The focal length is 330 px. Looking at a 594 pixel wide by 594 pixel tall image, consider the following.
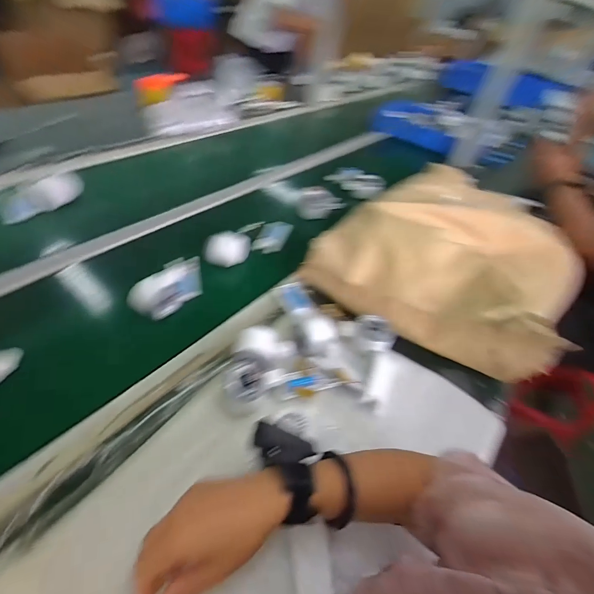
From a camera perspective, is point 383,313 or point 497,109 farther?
point 497,109

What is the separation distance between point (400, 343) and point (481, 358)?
13.1cm

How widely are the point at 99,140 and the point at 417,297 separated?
1.157 meters

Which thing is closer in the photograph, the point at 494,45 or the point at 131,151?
the point at 131,151

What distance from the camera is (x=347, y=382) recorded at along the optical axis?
0.512m

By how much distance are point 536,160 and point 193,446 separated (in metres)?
1.333

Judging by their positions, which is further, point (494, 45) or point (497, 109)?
point (494, 45)

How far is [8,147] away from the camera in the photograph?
860mm

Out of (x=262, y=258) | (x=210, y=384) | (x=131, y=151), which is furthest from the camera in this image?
(x=131, y=151)

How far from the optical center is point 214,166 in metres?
1.186

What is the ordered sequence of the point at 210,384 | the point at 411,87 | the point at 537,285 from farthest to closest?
the point at 411,87 → the point at 537,285 → the point at 210,384

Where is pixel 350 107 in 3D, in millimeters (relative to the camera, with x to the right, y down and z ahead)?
(243, -866, 1530)

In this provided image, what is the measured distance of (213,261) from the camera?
0.690m

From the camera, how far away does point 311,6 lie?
6.603 ft

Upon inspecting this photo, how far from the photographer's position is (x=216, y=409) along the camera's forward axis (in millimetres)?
477

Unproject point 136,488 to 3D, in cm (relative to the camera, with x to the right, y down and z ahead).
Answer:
(-19.5, 23.2, 40.5)

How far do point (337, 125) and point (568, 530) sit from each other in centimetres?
169.7

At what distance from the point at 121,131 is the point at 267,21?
143.8 cm

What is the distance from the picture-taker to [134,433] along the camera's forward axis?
0.441m

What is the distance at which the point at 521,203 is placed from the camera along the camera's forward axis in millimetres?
995

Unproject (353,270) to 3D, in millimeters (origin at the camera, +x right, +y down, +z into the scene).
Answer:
(105, -50, 617)

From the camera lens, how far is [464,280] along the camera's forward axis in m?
0.570

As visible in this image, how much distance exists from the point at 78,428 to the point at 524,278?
860 mm
